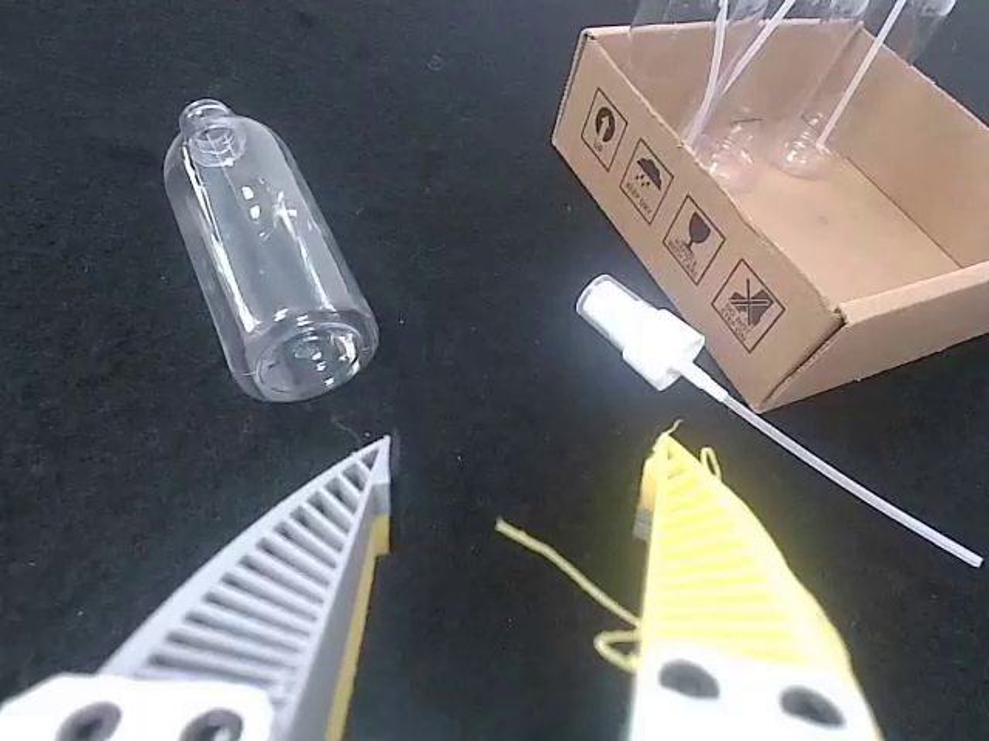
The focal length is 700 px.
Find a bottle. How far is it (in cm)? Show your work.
Pixel: (294, 320)
Endpoints: (198, 278), (322, 215)
Span in pixels = sqrt((322 - 198)^2 + (278 - 215)^2) = 139 px
Physical span ≈ 4.1 cm
Distance from the camera = focal length * physical span / span in pixels = 700 * 4.1 / 139 = 20.6 cm
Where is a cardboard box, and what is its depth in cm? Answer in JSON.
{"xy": [832, 266], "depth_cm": 29.7}
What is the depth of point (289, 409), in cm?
21.2
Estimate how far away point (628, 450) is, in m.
0.225
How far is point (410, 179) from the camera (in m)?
0.288
